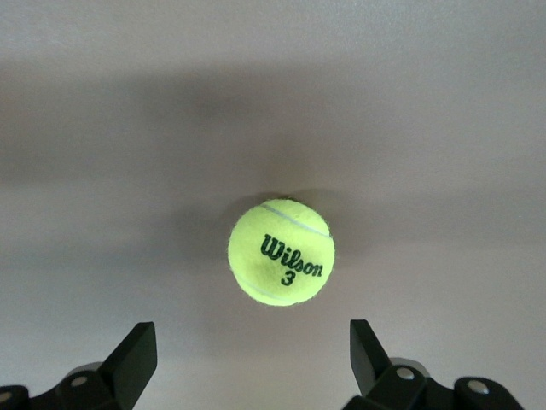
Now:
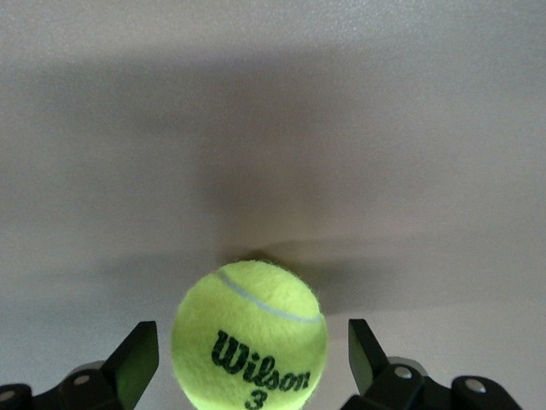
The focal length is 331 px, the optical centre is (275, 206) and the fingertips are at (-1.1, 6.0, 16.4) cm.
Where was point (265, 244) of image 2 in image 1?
[293, 191]
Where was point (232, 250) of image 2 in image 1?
[268, 195]
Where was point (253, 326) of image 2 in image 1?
[287, 232]
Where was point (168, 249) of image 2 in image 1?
[221, 196]
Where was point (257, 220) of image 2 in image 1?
[287, 173]
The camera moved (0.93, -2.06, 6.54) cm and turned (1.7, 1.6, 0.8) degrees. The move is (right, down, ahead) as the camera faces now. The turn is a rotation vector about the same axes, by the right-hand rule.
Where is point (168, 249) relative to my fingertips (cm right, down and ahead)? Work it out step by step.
Match in image 1: (221, 196)
Lens distortion: small
Corrected for the turn = (221, 196) rotated by (-1.7, -1.6, -0.8) degrees = (211, 207)
Parallax in x = 211 - 168 = 43 px
Pixels from centre = 211 - 275 = -64 px
Depth = (focal length * move right - pixels from centre * move ahead) / parallax = (331 * 0.93 - (-64) * 6.54) / 43 = (307.83 - (-418.56)) / 43 = 726.39 / 43 = 16.9 cm
Right of the camera = (x - centre x) * depth / focal length = (168 - 275) * 16.9 / 331 = -5.5 cm
Down from the camera = (y - centre y) * depth / focal length = (249 - 206) * 16.9 / 331 = 2.2 cm
From the fingertips = (right, down, depth) - fingertips = (-5.5, 2.2, 16.9) - (-1.1, 6.0, 16.4) = (-4.4, -3.8, 0.5) cm
Would the fingertips close on that exact spot? no
